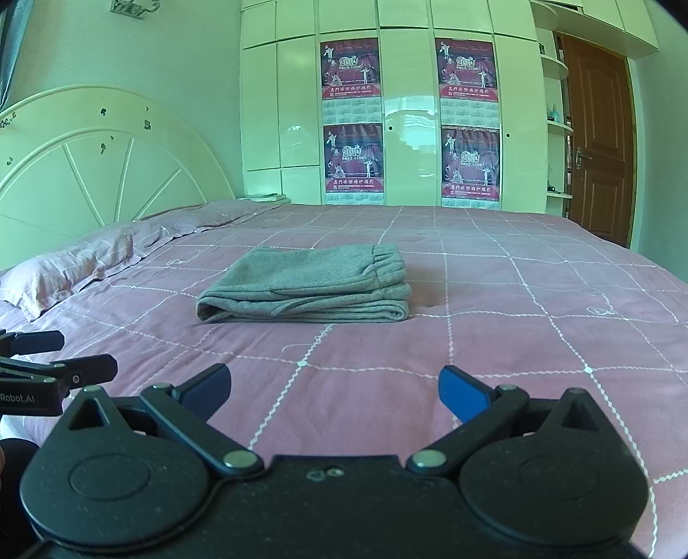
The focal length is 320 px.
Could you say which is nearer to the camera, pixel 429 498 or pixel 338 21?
pixel 429 498

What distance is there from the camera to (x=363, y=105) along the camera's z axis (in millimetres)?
1758

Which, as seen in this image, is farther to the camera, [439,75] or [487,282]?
[439,75]

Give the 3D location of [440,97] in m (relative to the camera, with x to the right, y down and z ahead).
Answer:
(0.638, -1.199, 1.632)

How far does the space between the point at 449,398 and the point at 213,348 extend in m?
0.300

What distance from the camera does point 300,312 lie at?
1.347 feet

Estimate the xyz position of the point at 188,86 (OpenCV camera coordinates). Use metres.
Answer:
(-0.805, -1.125, 1.340)

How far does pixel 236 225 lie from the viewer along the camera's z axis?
114.6 cm

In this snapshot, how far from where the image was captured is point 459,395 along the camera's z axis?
109 mm

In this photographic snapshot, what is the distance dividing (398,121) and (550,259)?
4.961 feet

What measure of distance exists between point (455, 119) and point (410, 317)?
1.784 metres

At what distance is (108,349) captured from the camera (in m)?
0.332

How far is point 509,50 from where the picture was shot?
1.371 m

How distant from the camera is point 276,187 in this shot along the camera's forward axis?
82.30 inches

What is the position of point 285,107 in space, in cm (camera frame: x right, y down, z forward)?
(-34.0, -123.1, 185.3)

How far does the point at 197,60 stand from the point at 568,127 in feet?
7.919

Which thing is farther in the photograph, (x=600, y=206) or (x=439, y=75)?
(x=600, y=206)

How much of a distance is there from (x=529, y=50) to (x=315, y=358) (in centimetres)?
229.2

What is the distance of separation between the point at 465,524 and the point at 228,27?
2.473m

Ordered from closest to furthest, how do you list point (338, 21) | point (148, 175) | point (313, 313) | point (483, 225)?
point (313, 313), point (483, 225), point (148, 175), point (338, 21)

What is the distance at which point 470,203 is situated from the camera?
1.847 meters

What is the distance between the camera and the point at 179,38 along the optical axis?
1150 millimetres

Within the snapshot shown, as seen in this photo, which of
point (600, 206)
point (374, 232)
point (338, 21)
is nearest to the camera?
point (374, 232)
